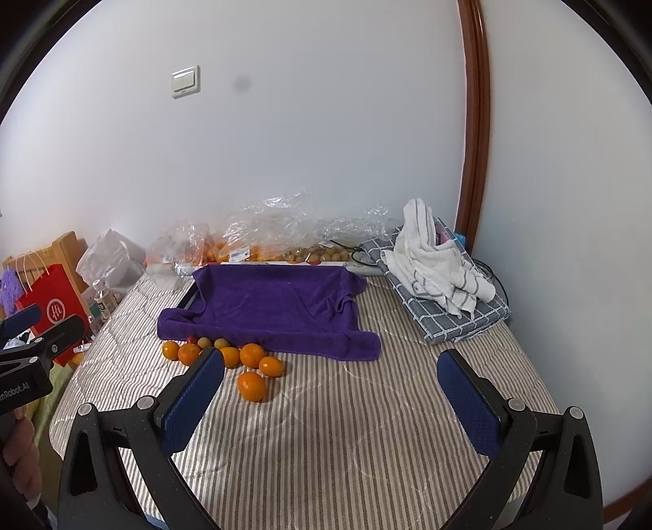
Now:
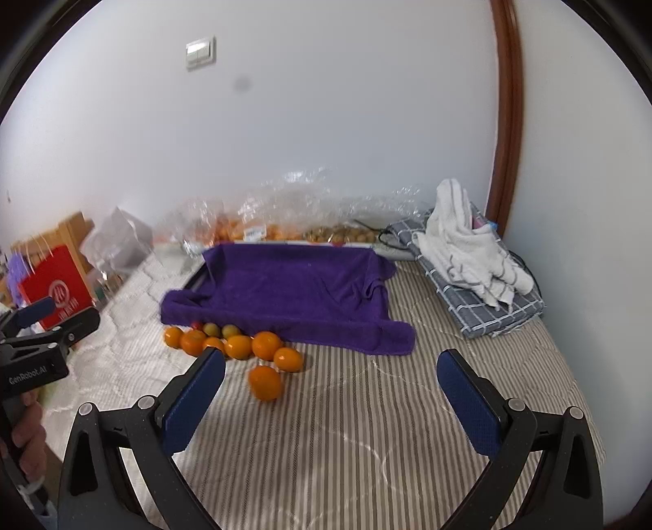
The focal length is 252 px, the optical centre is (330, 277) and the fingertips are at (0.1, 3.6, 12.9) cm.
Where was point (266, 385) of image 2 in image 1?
[253, 387]
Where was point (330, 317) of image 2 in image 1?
[306, 329]
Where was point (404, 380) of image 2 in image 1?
[371, 382]
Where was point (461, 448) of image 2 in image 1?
[423, 440]
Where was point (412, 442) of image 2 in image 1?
[378, 434]
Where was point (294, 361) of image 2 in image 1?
[276, 367]
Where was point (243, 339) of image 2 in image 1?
[232, 350]
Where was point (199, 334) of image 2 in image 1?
[194, 347]
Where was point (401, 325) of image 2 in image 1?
[368, 335]
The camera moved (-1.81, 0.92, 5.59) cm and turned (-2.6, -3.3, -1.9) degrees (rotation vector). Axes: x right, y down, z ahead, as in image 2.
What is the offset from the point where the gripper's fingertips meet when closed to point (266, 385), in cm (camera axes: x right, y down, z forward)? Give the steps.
Match in image 1: (253, 387)
Lens distortion: too large to triangulate
Estimated depth ≈ 25.3 cm
Right of the camera ≈ -7.1 cm
Down from the camera ≈ 11.9 cm
From the fingertips = (right, down, depth) − fingertips = (-7.1, 11.9, 25.3) − (0.1, 3.6, 12.9) = (-7.2, 8.3, 12.4) cm
Between the fingers? no
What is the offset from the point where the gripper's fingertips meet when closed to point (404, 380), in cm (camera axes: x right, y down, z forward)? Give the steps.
Match in image 1: (371, 382)
Lens distortion: too large to triangulate
Estimated depth ≈ 28.7 cm
Right of the camera ≈ 9.2 cm
Down from the camera ≈ 13.0 cm
From the fingertips = (right, down, depth) − fingertips = (9.2, 13.0, 28.7) − (0.1, 3.6, 12.9) = (9.1, 9.4, 15.8) cm
Between the fingers? no
